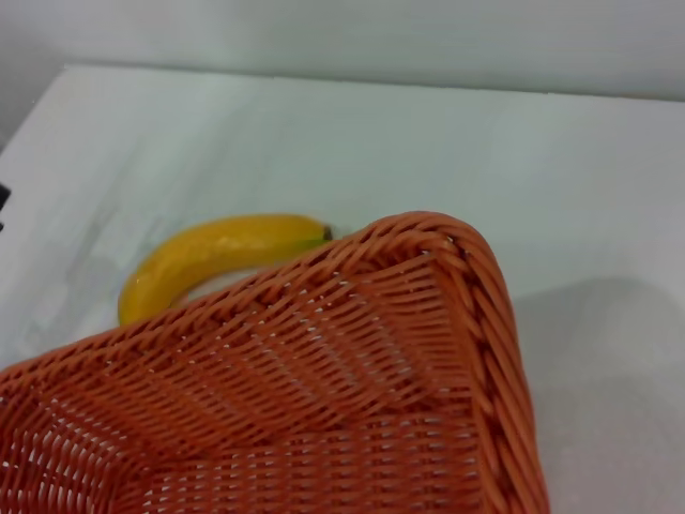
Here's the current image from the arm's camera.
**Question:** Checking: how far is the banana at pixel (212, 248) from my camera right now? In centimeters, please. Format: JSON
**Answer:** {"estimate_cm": 45.6}

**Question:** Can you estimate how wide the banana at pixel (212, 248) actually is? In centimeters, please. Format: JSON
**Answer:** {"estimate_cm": 3.7}

